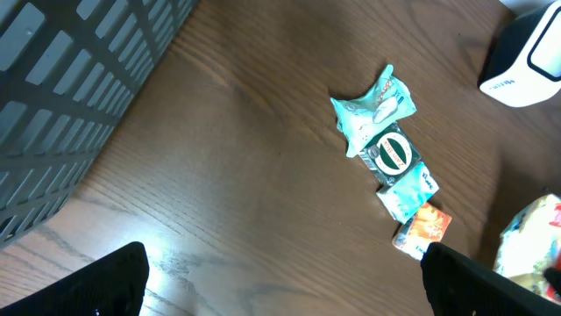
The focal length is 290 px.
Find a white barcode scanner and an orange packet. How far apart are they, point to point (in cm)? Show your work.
White barcode scanner: at (521, 82), depth ~ 39.2 cm
Orange packet: at (423, 231), depth ~ 38.2 cm
Offset across the image ~ 24.9 cm
Depth offset = 39.2 - 38.2 = 1.0 cm
Total distance = sqrt(offset across the image**2 + depth offset**2) = sqrt(24.9**2 + 1.0**2) = 24.9 cm
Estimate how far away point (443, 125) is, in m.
0.42
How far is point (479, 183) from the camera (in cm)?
43.9
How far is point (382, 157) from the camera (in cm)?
37.3
